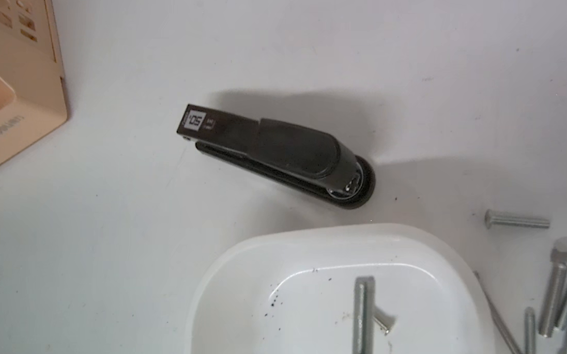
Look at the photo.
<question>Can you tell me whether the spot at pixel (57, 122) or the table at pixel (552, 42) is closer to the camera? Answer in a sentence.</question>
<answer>Comparing the spot at pixel (57, 122) and the table at pixel (552, 42), the smaller distance from the camera belongs to the table at pixel (552, 42).</answer>
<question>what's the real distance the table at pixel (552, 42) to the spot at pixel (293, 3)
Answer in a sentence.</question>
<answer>The distance from the table at pixel (552, 42) to the spot at pixel (293, 3) is 8.0 inches.</answer>
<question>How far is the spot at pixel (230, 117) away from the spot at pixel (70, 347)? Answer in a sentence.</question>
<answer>The distance from the spot at pixel (230, 117) to the spot at pixel (70, 347) is 9.1 inches.</answer>
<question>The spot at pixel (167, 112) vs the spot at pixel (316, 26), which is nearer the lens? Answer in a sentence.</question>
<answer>Of the spot at pixel (167, 112) and the spot at pixel (316, 26), nearest the camera position is the spot at pixel (316, 26).</answer>
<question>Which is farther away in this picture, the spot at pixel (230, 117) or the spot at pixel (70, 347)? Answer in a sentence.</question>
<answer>Of the pair the spot at pixel (230, 117) and the spot at pixel (70, 347), the one farther out is the spot at pixel (70, 347).</answer>
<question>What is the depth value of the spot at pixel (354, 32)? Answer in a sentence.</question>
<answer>The image puts the spot at pixel (354, 32) at a depth of 10.8 inches.</answer>
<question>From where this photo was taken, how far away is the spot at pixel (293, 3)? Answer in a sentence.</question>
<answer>From the viewpoint of this photo, the spot at pixel (293, 3) is 12.0 inches away.</answer>
